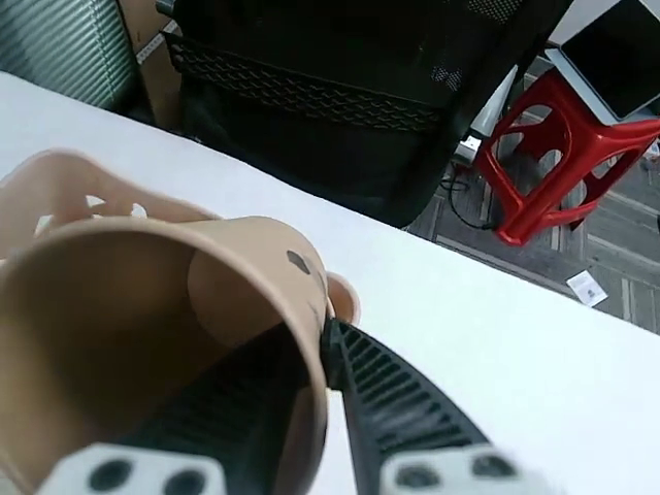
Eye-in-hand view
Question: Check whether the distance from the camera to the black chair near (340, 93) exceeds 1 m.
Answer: No.

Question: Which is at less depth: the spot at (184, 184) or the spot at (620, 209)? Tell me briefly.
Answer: The spot at (184, 184) is nearer.

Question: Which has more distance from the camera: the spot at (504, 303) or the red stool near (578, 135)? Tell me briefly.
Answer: The farther one is the red stool near (578, 135).

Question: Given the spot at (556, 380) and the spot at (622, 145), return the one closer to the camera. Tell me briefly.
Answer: Looks like the spot at (556, 380).

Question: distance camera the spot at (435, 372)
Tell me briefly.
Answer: About 0.351 m.

